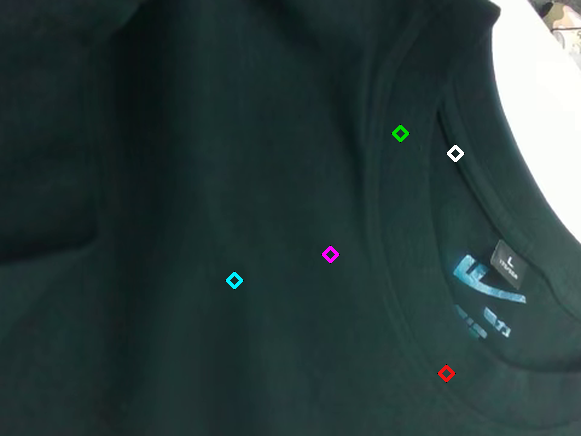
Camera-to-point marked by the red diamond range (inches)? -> About 10.9 inches.
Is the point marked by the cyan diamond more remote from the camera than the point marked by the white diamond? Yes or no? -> No.
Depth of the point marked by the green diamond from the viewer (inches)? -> About 10.3 inches.
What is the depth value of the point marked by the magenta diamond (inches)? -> About 9.7 inches.
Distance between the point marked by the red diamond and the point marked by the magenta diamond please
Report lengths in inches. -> About 2.8 inches.
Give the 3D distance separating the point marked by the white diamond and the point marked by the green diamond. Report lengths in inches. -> About 1.1 inches.
